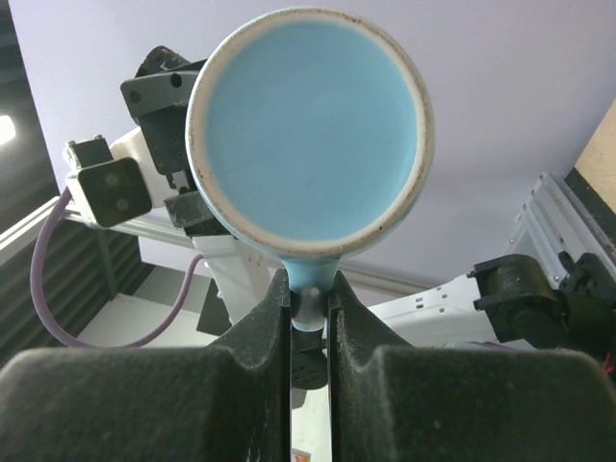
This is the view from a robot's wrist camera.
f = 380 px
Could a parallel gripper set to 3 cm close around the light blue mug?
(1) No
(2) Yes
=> (1)
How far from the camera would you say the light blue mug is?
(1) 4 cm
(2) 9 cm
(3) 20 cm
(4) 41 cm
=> (2)
